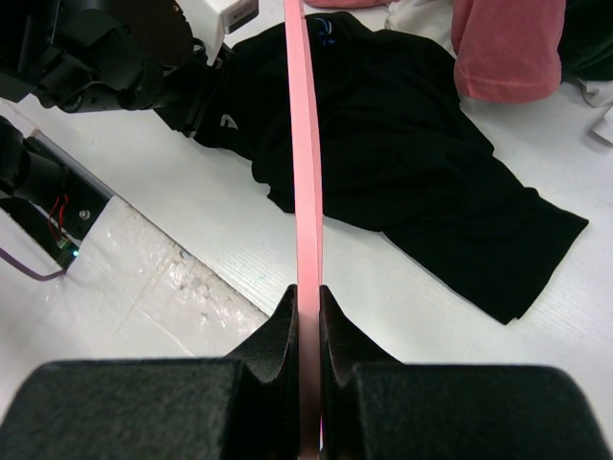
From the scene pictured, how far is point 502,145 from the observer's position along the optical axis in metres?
0.409

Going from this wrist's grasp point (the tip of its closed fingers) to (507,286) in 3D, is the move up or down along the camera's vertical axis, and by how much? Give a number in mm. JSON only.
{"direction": "down", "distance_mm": 32}

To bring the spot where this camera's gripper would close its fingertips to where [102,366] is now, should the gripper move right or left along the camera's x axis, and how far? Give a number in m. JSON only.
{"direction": "left", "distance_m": 0.018}

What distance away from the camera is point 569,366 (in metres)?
0.354

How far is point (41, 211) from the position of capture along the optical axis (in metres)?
0.544

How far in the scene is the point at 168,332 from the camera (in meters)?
0.455

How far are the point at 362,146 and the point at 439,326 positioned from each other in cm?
20.0

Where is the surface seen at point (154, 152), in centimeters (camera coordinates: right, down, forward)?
(-22.2, -11.5, 52.1)

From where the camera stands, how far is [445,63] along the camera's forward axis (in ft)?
1.331

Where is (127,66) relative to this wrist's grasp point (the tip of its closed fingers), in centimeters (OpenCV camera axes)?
(-12.9, -13.6, 11.1)

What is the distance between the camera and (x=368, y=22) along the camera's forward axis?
48.1cm

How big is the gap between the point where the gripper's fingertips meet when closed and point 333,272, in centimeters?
27.9

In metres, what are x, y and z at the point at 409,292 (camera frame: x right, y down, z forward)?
(0.102, 0.061, 0.402)

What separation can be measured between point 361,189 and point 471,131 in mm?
124

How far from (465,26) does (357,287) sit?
280 millimetres

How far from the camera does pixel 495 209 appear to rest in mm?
374

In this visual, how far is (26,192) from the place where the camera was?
1.580 feet

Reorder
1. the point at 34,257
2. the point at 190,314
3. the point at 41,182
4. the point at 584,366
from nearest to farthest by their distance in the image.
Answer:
the point at 584,366, the point at 190,314, the point at 41,182, the point at 34,257

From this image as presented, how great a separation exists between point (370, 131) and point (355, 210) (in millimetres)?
82

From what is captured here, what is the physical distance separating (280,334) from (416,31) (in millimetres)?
457

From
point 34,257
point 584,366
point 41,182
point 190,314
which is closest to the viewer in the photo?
point 584,366

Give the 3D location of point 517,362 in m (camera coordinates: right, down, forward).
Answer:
(0.199, 0.124, 0.365)

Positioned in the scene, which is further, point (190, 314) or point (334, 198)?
point (190, 314)

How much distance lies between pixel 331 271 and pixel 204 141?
0.755 ft

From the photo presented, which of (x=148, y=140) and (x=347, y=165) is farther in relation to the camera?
(x=148, y=140)

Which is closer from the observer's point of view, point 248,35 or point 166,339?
point 166,339

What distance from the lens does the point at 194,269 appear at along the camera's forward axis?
46.4cm
